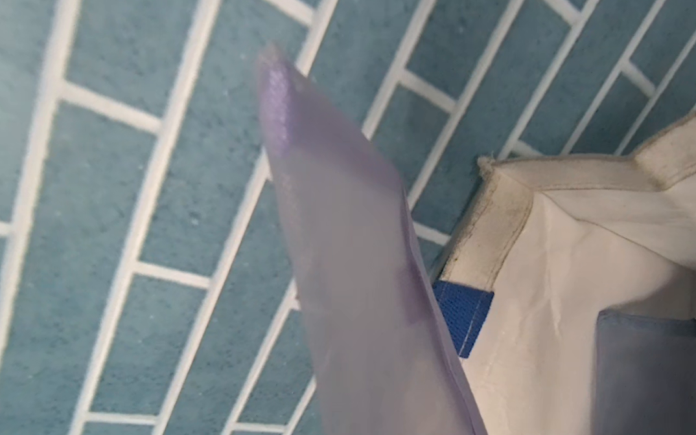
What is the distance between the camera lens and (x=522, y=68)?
0.744 ft

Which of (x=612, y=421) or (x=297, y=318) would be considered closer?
(x=297, y=318)

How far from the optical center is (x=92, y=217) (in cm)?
18.6

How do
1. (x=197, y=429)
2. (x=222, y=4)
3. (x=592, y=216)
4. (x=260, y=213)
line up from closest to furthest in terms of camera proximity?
(x=222, y=4) → (x=260, y=213) → (x=592, y=216) → (x=197, y=429)

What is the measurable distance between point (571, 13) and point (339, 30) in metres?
0.12

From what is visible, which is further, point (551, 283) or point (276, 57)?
point (551, 283)

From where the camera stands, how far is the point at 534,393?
0.26 metres

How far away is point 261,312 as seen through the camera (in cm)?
23.5

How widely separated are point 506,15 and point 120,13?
0.17 meters

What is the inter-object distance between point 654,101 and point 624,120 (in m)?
0.02

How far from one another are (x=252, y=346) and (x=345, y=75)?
0.14m

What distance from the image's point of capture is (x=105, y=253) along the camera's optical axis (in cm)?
19.4

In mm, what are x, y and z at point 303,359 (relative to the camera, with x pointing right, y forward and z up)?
(-26, 259, -81)

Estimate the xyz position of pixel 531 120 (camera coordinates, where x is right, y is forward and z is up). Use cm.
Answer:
(10.2, 24.3, 4.9)

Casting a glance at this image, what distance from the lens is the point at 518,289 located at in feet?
0.77

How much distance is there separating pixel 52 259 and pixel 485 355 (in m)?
0.22

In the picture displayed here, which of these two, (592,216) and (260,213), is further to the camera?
(592,216)

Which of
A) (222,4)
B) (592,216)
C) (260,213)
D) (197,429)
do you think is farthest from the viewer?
(197,429)

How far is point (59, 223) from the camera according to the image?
18.3 centimetres

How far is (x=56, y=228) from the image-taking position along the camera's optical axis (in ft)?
0.60

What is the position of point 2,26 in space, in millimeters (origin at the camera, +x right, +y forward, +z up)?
(-115, 153, 59)

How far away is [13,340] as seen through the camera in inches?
7.71

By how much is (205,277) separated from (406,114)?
0.12 meters
